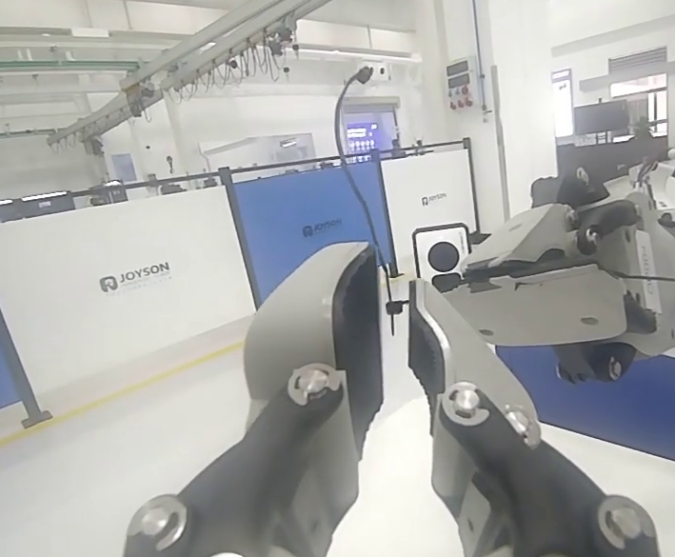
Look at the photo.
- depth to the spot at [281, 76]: 5.74m
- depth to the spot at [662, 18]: 5.67m
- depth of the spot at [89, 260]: 2.80m
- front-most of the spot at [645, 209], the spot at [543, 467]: the spot at [543, 467]
